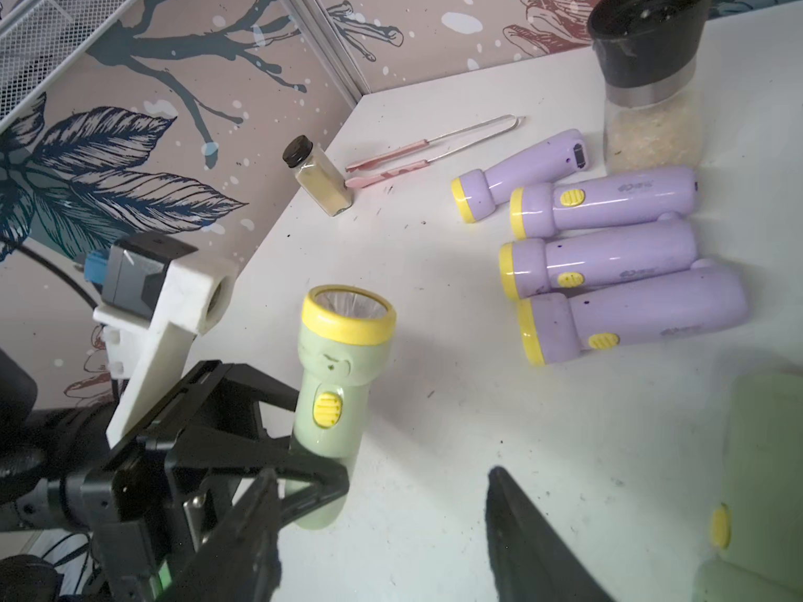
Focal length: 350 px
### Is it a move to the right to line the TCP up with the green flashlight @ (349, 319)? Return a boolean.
false

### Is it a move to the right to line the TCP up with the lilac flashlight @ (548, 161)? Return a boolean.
true

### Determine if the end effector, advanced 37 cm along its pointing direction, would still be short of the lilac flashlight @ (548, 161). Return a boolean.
false

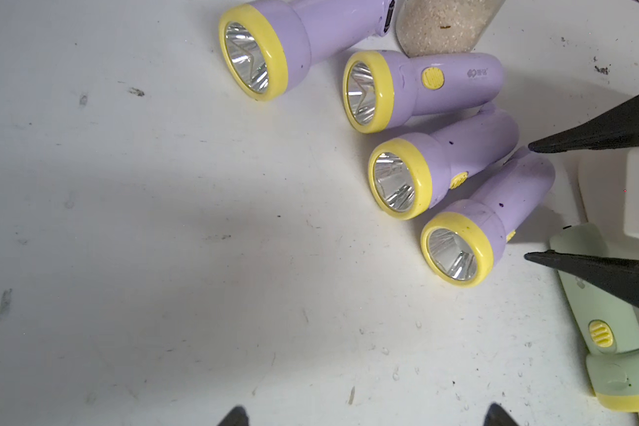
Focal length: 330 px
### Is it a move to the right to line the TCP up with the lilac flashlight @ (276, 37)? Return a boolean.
false

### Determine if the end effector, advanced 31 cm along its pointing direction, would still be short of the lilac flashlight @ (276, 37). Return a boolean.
false

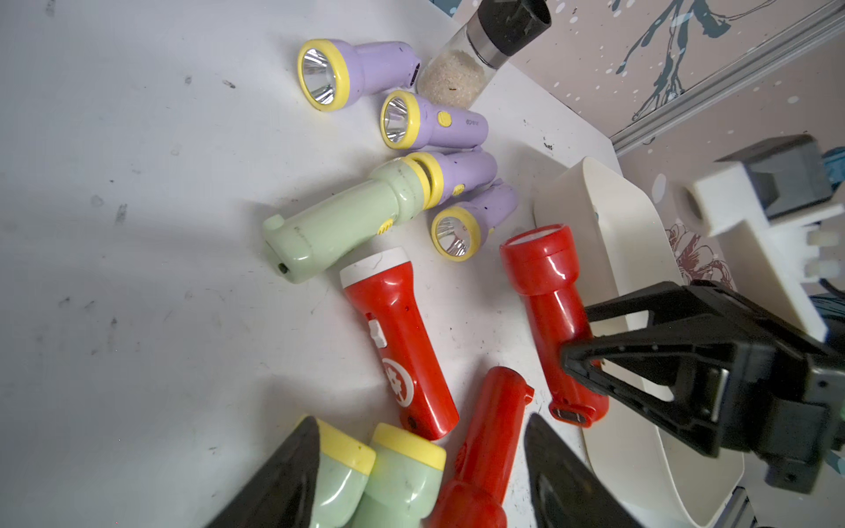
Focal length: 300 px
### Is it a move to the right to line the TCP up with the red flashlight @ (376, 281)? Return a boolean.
false

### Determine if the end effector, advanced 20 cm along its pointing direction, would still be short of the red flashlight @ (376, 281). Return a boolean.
false

